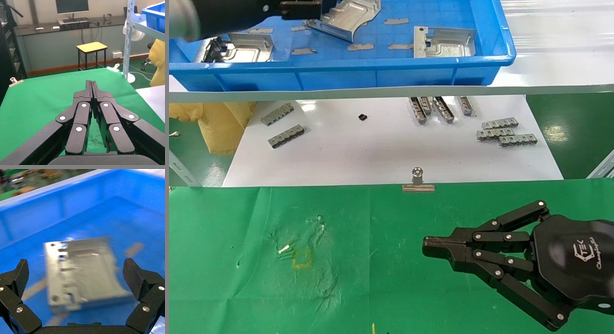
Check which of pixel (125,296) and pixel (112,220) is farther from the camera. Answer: Pixel (112,220)
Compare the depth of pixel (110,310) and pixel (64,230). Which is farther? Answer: Pixel (64,230)
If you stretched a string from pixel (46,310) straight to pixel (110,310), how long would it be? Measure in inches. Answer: About 3.5in
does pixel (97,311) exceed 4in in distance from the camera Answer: Yes
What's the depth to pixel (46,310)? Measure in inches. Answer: About 8.0in
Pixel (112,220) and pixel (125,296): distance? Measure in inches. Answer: About 8.2in
